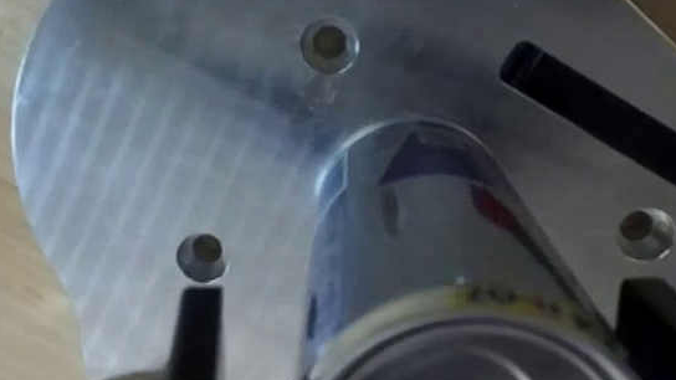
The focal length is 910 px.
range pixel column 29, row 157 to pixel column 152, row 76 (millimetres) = 44
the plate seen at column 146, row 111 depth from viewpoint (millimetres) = 258
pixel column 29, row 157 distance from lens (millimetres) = 260
